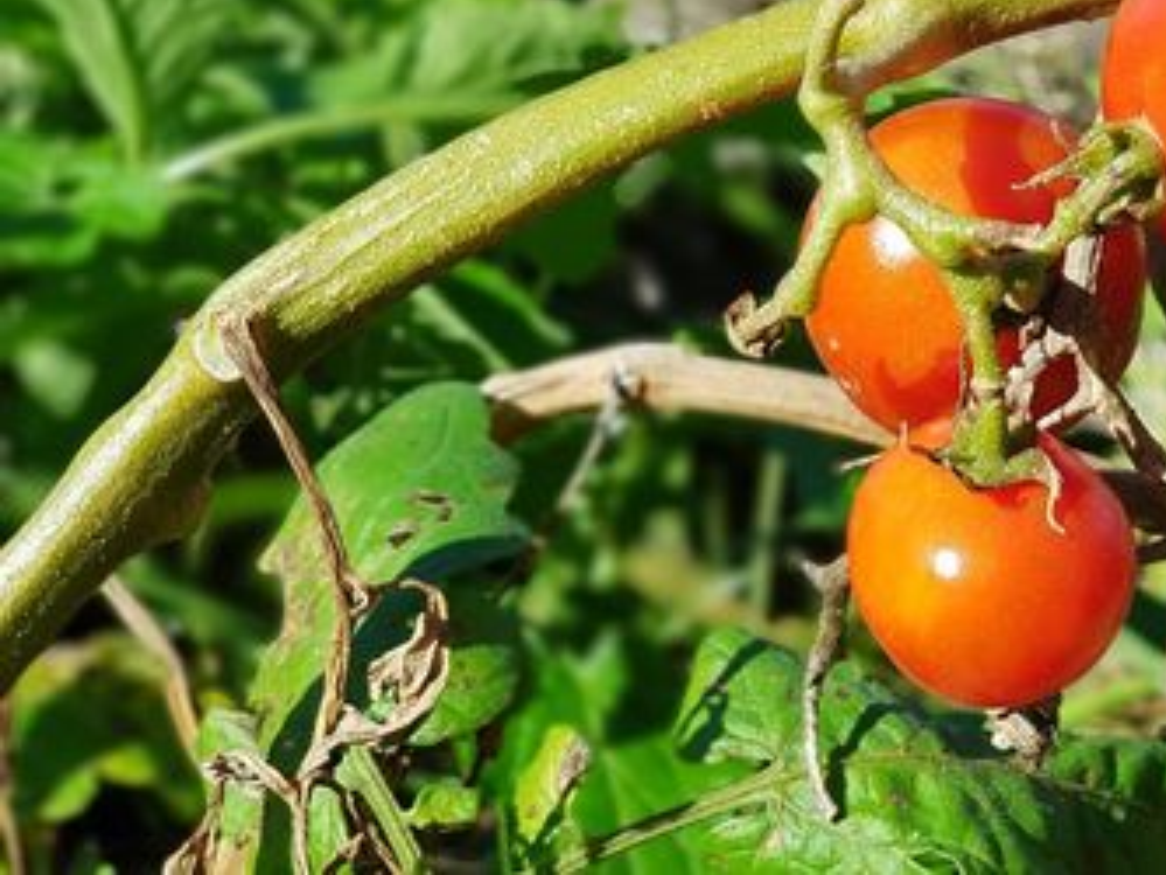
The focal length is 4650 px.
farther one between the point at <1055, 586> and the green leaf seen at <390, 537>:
the green leaf seen at <390, 537>
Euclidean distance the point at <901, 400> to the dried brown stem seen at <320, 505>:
2 inches
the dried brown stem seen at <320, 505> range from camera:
15 inches
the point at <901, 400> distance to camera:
14 inches
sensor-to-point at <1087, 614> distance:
14 inches
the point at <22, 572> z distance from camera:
15 inches
